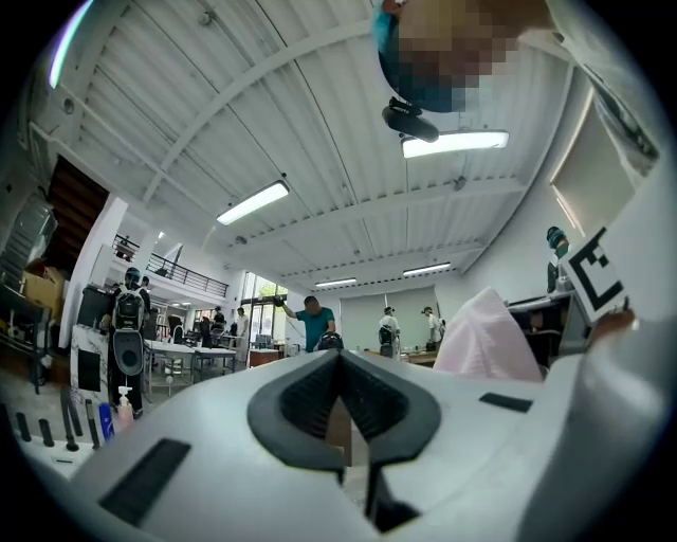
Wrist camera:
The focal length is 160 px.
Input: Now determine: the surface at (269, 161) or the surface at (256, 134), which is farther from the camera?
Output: surface at (269, 161)
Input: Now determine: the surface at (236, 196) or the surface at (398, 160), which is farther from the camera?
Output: surface at (236, 196)
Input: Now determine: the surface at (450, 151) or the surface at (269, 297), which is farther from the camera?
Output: surface at (269, 297)
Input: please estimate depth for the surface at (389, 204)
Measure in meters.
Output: 2.04
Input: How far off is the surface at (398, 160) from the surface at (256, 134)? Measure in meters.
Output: 1.57
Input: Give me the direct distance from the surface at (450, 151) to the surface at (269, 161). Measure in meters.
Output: 2.10
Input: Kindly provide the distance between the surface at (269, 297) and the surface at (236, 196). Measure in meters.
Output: 3.93
